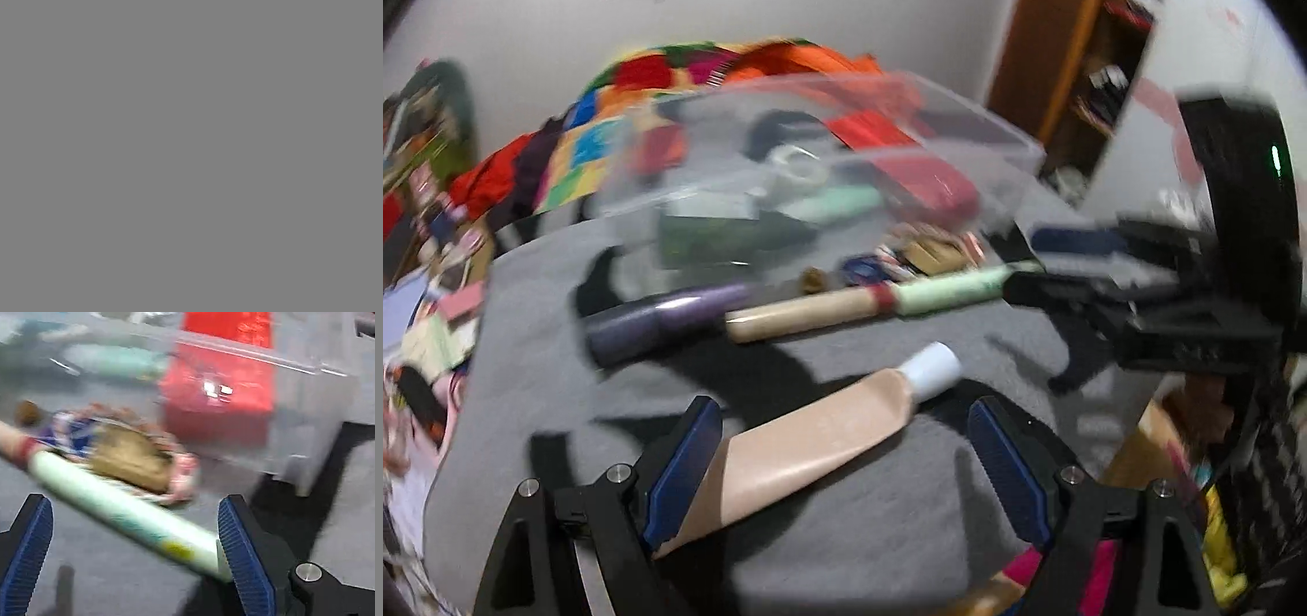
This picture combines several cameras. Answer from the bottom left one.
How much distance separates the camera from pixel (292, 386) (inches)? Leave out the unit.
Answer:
4.8
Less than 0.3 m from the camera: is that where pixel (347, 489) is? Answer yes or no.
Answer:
yes
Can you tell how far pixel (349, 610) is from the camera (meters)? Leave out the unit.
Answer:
0.075
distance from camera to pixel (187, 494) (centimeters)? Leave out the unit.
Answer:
16.1
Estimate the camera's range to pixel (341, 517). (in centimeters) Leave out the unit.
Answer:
16.0
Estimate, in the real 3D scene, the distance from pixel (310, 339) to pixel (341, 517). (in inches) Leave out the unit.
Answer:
5.5
